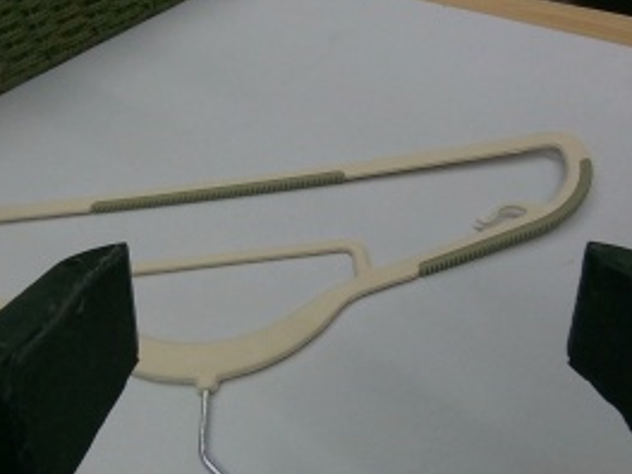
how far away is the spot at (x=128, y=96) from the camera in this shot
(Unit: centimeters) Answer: 38.4 centimeters.
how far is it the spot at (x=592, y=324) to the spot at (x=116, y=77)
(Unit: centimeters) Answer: 39.9 centimeters.
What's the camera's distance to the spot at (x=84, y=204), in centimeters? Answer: 30.0 centimeters.
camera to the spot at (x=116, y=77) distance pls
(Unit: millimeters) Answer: 404 millimeters.
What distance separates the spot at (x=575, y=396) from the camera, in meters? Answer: 0.203 meters.
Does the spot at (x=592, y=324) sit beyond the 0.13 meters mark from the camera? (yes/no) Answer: No.
